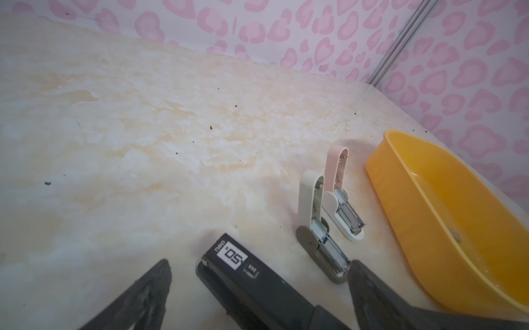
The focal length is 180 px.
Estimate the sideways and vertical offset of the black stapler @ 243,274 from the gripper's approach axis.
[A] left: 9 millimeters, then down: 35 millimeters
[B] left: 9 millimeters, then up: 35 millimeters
[A]
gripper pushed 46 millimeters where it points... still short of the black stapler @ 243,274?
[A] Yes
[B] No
[B]
